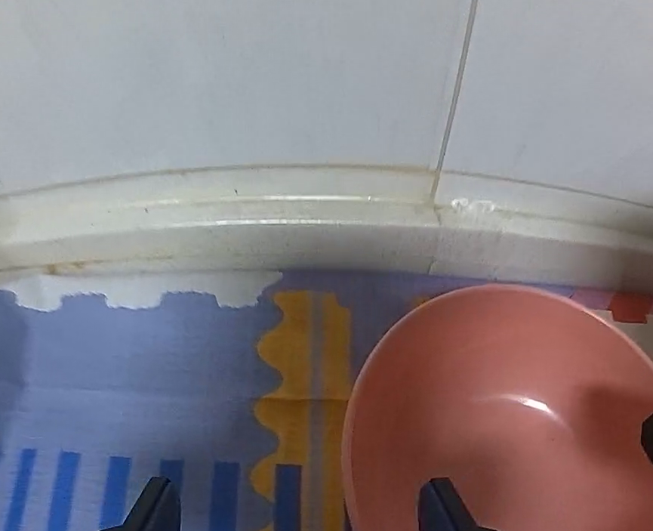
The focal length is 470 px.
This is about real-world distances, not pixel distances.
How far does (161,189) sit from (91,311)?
0.06 m

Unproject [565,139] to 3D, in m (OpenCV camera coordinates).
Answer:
(0.103, -0.060, 0.179)

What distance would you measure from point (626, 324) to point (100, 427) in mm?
258

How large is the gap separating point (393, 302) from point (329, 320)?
0.03m

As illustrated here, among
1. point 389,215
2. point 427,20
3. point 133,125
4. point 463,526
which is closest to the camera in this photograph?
point 463,526

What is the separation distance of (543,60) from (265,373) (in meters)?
0.17

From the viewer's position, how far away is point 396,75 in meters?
0.16

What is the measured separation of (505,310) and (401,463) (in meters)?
0.07

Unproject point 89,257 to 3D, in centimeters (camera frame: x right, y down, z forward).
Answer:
(-11.1, -0.8, 20.0)

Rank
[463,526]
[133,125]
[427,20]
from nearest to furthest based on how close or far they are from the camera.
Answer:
[463,526] → [427,20] → [133,125]

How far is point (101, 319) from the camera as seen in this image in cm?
19.2

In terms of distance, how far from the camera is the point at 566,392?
15.9cm

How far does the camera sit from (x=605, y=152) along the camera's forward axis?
0.597 ft

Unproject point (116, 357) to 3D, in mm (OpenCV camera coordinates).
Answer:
(-91, 37, 184)

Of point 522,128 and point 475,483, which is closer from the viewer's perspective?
point 475,483

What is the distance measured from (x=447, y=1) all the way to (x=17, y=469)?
0.25 m

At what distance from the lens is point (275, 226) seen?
19.8 cm

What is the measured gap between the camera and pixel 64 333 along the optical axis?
0.19 metres

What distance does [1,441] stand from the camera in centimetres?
15.7

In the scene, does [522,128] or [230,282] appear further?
[230,282]

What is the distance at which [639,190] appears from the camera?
7.69 inches

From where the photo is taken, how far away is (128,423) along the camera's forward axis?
16.9 centimetres

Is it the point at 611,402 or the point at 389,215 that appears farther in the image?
the point at 389,215
